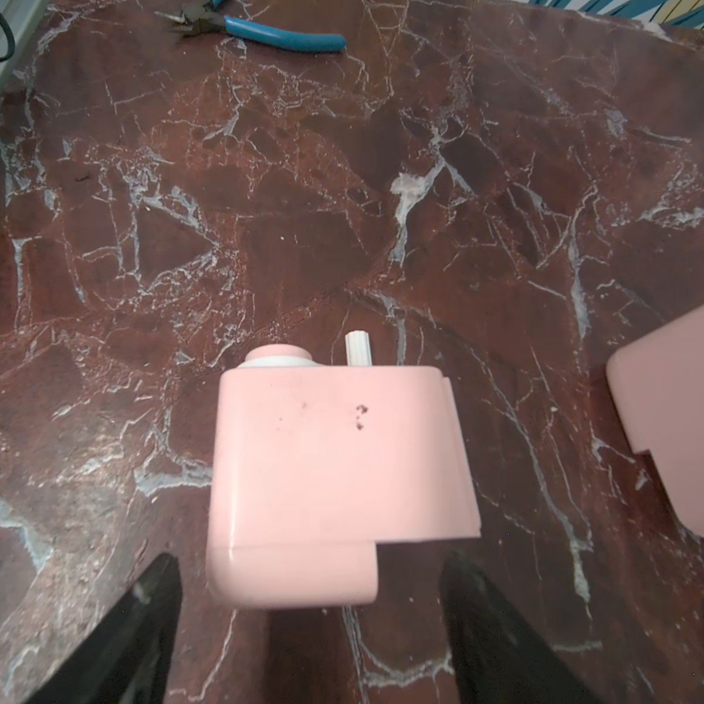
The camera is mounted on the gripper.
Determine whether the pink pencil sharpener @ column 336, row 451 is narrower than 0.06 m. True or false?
False.
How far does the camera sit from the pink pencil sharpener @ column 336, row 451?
Around 0.116 m.
